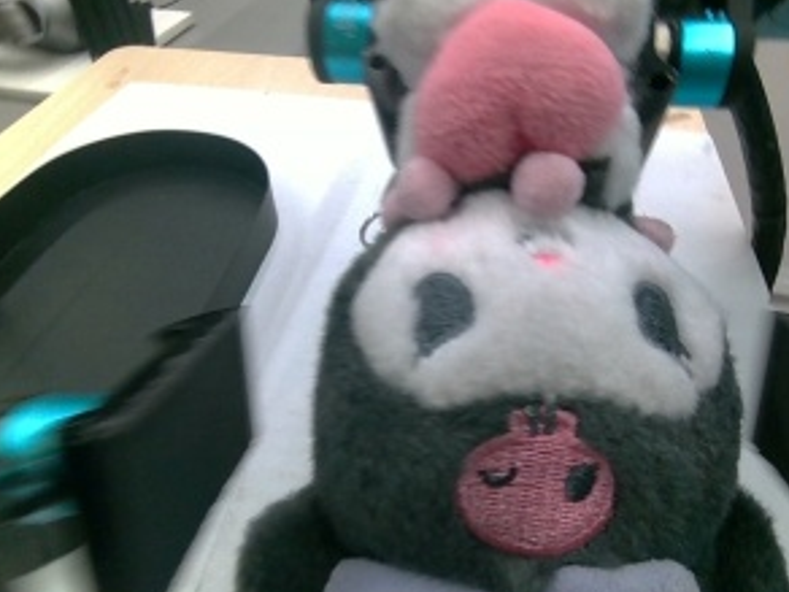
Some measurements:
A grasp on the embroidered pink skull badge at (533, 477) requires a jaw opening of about 15 mm.
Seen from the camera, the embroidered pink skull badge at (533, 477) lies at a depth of 65 mm.
